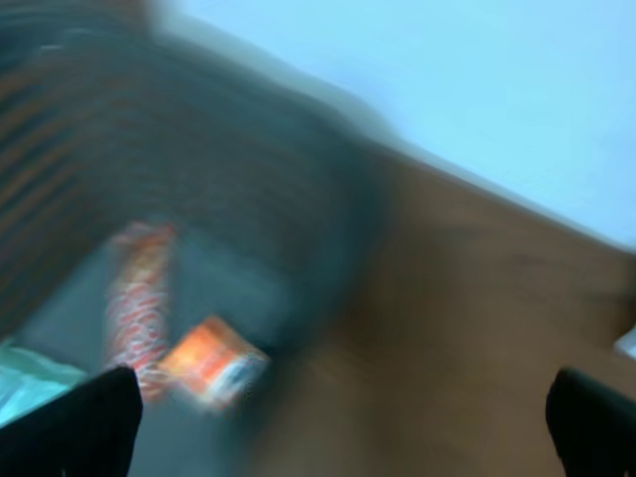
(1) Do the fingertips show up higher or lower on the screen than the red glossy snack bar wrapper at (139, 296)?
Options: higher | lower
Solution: lower
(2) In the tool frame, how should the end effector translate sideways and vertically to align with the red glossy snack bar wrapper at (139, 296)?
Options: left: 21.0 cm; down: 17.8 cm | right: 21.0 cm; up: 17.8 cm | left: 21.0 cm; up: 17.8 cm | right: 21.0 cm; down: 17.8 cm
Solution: left: 21.0 cm; down: 17.8 cm
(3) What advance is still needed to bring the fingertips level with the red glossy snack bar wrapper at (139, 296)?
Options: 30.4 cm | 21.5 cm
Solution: 30.4 cm
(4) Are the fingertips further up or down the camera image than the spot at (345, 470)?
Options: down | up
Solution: up
